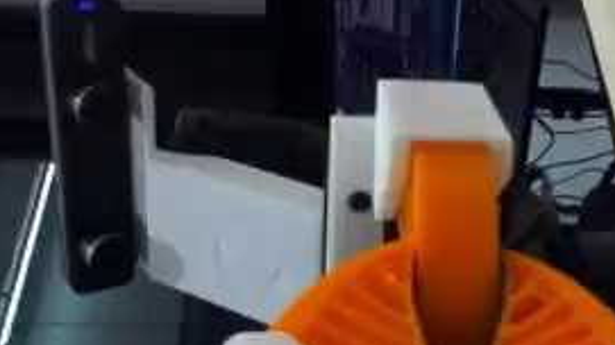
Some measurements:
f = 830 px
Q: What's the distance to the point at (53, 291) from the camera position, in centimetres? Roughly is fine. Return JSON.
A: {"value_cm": 319}
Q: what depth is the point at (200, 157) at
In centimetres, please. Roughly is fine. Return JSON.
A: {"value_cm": 35}
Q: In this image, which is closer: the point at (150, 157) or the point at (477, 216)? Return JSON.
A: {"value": "point at (477, 216)"}
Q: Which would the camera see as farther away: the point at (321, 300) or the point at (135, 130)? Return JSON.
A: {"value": "point at (135, 130)"}
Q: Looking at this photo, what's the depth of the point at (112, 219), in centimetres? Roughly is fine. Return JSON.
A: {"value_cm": 36}
